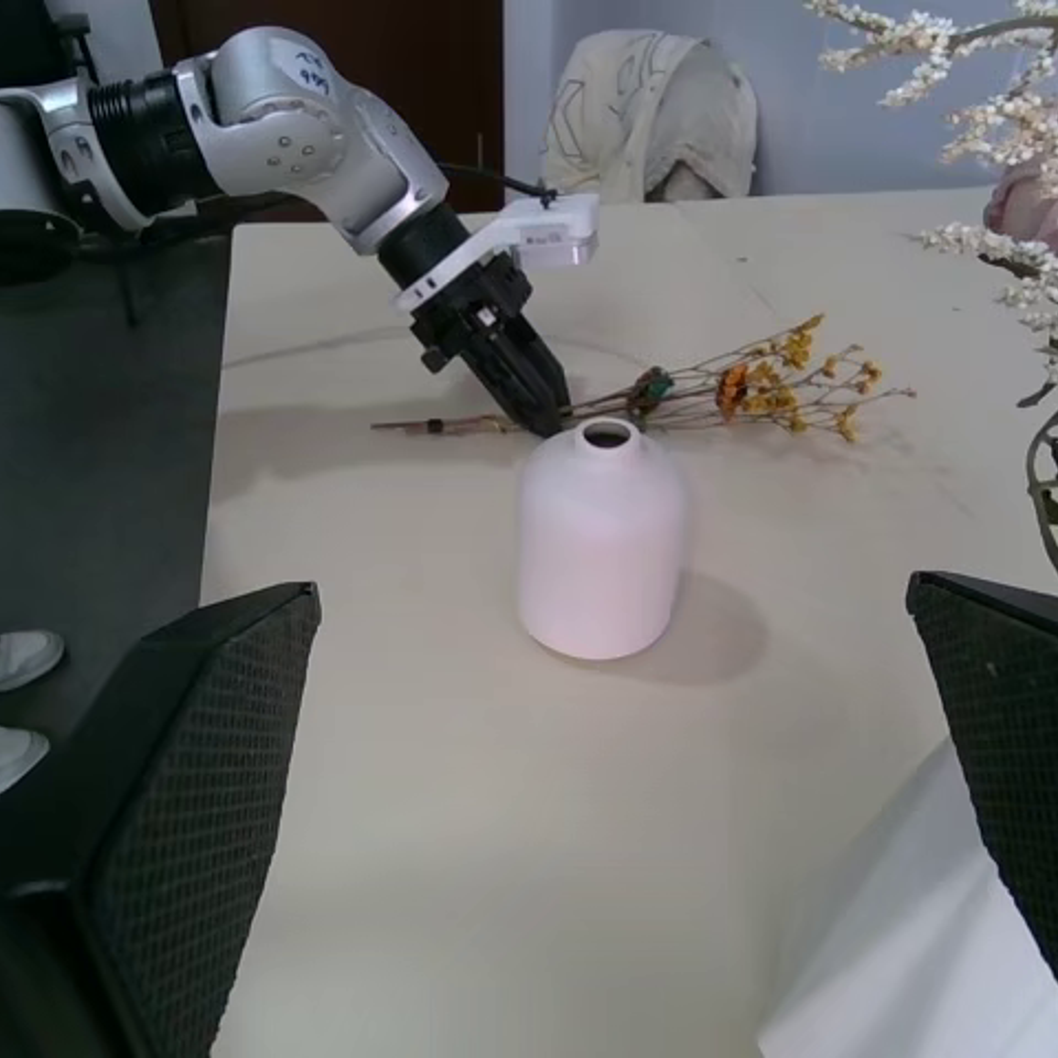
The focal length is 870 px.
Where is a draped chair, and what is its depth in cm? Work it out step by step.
Position in the image: (651, 120)
Endpoints: (549, 116), (757, 116)
Apparent size = 757 - 549 = 208 px
True size ~ 30.2 cm
Depth = focal length * true size / apparent size = 870 * 30.2 / 208 = 126.3 cm
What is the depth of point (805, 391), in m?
0.567
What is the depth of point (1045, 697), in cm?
7.7
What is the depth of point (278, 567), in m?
0.422
